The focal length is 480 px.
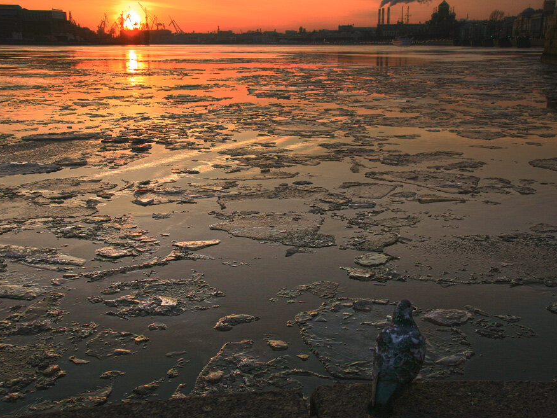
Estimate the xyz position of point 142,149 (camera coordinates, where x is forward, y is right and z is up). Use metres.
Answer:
(5.47, -1.54, 0.68)

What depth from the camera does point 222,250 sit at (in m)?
2.88

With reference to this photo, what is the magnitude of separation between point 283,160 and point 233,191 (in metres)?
1.21

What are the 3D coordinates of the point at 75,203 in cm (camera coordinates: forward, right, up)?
(367, -154, 4)

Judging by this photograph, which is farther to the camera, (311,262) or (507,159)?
(507,159)

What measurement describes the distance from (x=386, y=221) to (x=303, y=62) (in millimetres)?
24996

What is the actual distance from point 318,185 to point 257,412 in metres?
2.89

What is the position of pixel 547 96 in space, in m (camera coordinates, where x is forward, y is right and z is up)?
(10.47, 5.83, 2.44)

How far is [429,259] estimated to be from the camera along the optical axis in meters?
2.75

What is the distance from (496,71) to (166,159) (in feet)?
53.5

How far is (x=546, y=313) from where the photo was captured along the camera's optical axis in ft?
7.19

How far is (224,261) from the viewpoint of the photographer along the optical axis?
2729mm

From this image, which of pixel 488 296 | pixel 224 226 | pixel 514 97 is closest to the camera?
pixel 488 296

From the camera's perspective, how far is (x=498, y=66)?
819 inches

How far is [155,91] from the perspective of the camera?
11664 mm

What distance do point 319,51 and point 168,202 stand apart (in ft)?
170

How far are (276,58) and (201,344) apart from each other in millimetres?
31874

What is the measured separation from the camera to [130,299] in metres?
2.32

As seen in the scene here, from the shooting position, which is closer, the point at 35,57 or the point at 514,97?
the point at 514,97

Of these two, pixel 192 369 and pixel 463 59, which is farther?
pixel 463 59

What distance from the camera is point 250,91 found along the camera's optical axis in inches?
452

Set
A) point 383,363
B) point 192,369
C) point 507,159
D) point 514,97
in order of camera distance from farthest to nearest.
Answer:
point 514,97, point 507,159, point 192,369, point 383,363

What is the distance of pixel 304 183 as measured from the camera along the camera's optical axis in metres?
4.21
